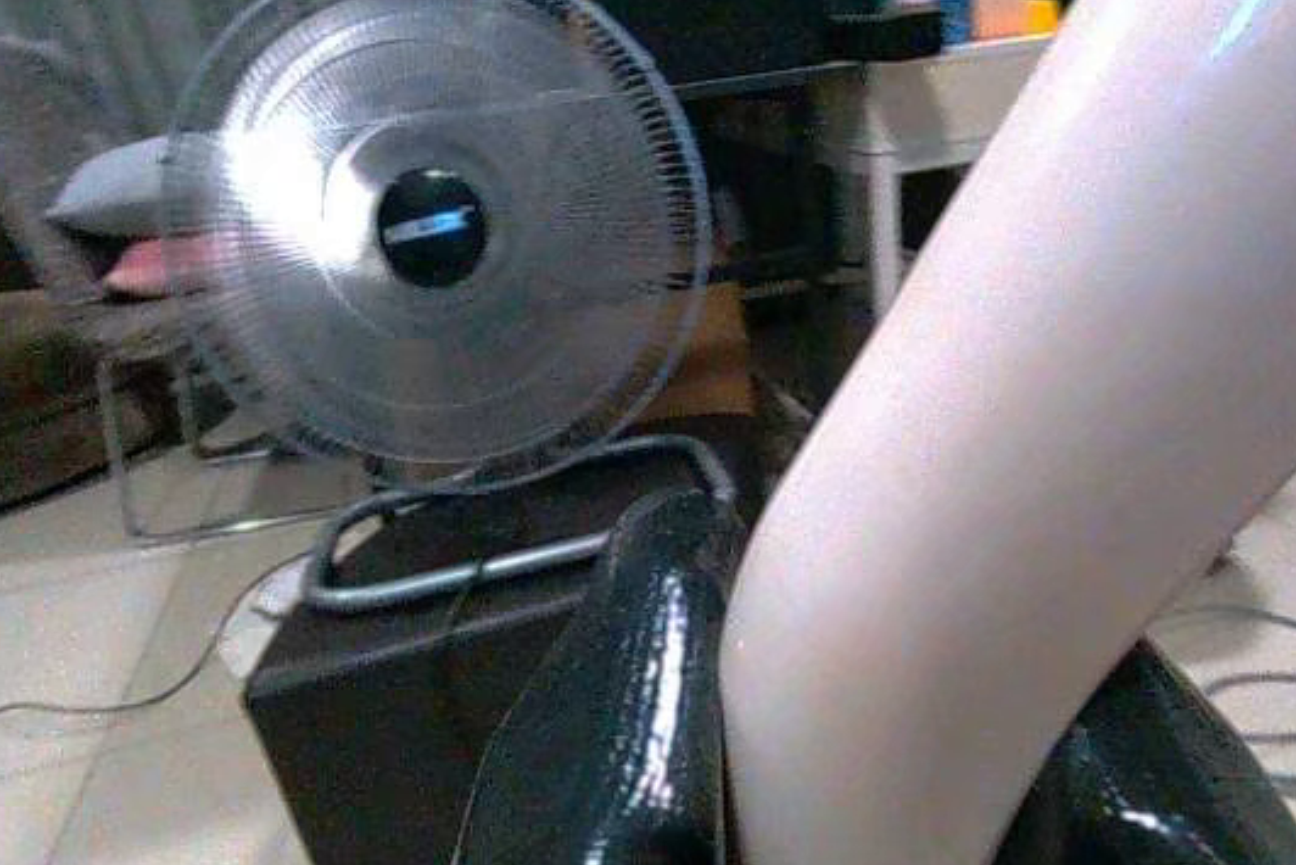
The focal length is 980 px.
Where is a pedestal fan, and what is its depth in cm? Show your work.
Position in the image: (432, 210)
Opposite edges: (187, 324), (704, 203)
Apparent size = sqrt((704 - 187)**2 + (324 - 203)**2) = 531 px
Actual size ~ 41.9 cm
Depth = focal length * actual size / apparent size = 980 * 41.9 / 531 = 77.3 cm
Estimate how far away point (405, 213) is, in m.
0.76
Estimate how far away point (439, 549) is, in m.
0.85
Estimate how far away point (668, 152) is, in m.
0.80
